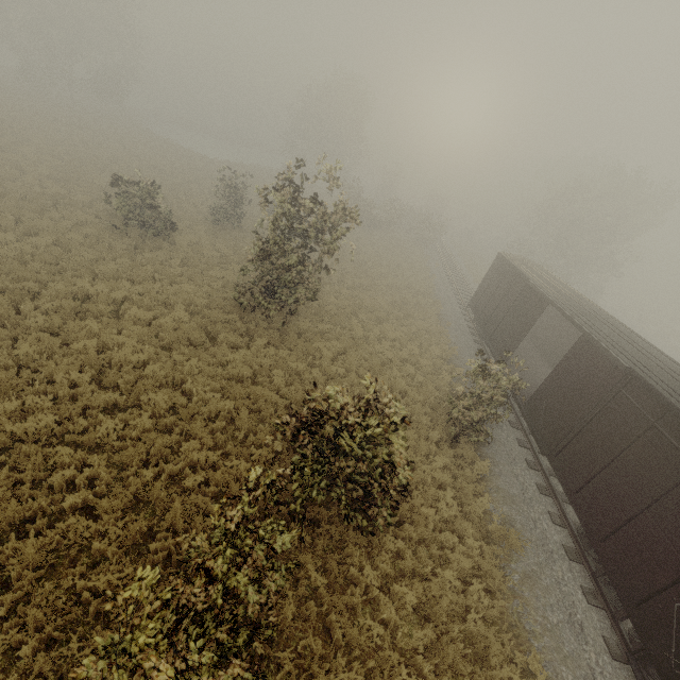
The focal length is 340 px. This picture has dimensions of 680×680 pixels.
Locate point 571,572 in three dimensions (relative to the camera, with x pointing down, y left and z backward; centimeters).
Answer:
(603, -601, -884)

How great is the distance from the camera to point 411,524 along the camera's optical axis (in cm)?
912

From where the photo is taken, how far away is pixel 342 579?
6.95m

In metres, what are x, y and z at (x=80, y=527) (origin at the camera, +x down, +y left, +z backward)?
(3.42, 4.73, -6.20)

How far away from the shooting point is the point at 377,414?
23.0 ft

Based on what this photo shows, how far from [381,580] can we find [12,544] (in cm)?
715

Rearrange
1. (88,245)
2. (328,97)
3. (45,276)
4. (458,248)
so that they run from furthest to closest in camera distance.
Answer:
(458,248), (328,97), (88,245), (45,276)

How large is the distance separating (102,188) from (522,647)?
2865 cm

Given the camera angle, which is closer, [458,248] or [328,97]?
[328,97]

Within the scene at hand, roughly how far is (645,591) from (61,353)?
50.3ft

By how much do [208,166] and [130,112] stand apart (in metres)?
26.4

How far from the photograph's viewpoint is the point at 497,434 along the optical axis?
13242 millimetres

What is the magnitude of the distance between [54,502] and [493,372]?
42.1 feet

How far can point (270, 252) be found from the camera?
12750mm

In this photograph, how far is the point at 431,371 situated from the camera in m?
16.1

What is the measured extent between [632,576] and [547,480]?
4.32 metres

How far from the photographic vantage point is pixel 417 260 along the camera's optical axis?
1362 inches

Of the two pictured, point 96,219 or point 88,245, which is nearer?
point 88,245

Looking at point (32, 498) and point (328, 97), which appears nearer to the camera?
point (32, 498)

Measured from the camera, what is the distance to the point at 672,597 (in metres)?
6.44

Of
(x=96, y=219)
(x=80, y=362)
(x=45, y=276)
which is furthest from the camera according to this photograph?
(x=96, y=219)
